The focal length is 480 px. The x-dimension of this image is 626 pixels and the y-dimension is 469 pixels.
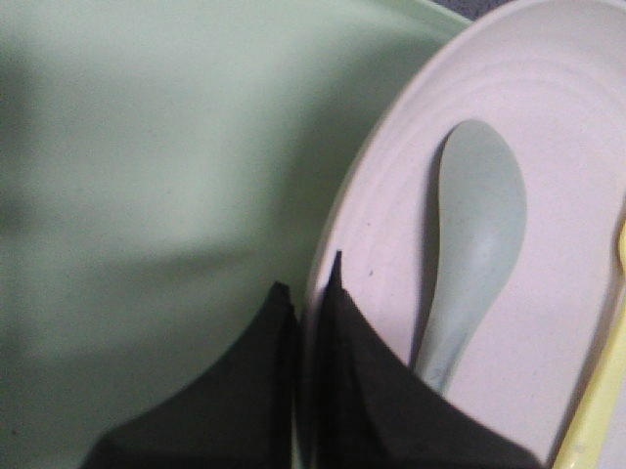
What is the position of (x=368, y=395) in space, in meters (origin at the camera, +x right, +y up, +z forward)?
(0.008, -0.028, 0.073)

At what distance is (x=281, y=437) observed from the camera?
8.1 centimetres

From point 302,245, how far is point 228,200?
3.2cm

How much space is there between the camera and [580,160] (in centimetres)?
20.4

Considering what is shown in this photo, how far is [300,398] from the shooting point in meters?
0.111

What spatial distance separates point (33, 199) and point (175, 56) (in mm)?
59

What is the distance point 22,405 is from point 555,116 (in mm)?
200

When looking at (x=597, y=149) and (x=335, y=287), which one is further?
(x=597, y=149)

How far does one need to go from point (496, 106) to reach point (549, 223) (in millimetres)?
57

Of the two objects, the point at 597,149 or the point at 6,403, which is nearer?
the point at 6,403

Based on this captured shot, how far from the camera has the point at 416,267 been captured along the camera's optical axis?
0.169m

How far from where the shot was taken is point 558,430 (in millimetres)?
211

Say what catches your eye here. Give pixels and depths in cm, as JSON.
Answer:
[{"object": "plate", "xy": [547, 89], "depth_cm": 18.5}]

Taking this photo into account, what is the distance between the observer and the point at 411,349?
171 millimetres

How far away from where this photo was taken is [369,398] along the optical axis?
7.2 centimetres

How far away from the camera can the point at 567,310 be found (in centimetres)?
21.0

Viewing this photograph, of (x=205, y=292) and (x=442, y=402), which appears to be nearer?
(x=442, y=402)

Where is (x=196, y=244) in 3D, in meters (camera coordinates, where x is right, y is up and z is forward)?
(-0.035, -0.009, 0.142)
